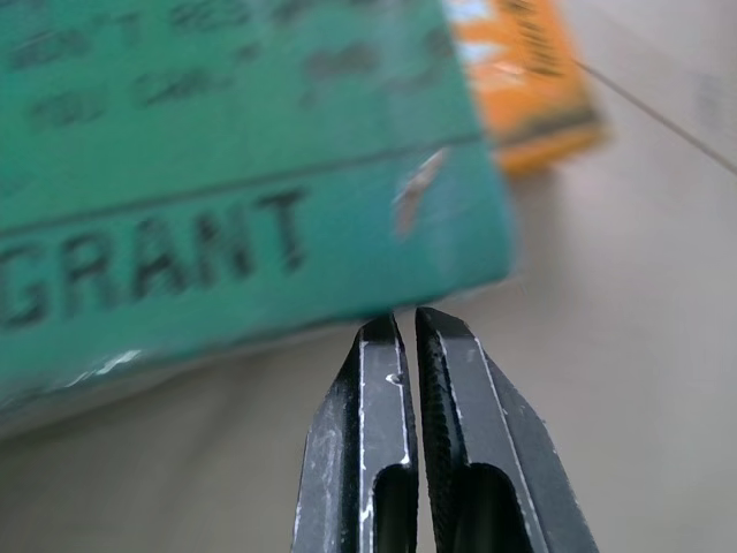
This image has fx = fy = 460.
Question: How far away from the viewer does the spot at column 440, row 105 sit?
A) 25 mm
B) 95 mm
C) 186 mm
D) 49 mm
Answer: B) 95 mm

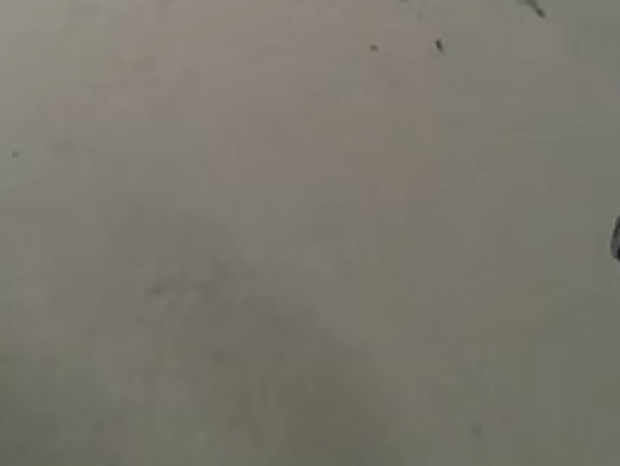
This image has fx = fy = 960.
Question: How far away from the viewer does the spot at column 433, row 10 sit?
A) 225 mm
B) 420 mm
C) 121 mm
Answer: A) 225 mm

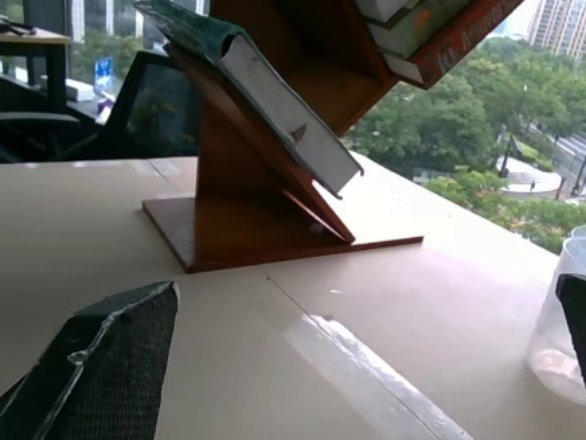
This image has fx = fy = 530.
Question: How far away from the viewer does the spot at column 410, row 234 sit?
A) 593 mm
B) 1244 mm
Answer: A) 593 mm

